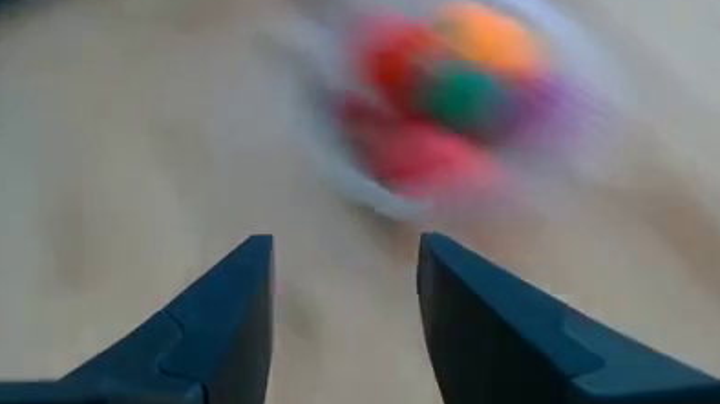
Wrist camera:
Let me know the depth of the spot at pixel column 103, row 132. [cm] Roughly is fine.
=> Approximately 46 cm.
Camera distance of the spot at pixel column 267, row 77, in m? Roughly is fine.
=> Approximately 0.46 m.
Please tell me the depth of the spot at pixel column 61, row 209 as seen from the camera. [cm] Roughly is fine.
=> Approximately 43 cm.
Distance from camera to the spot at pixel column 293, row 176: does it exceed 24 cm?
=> Yes.
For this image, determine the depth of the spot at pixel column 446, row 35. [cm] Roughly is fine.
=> Approximately 38 cm.
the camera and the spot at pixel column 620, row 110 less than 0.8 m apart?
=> Yes.
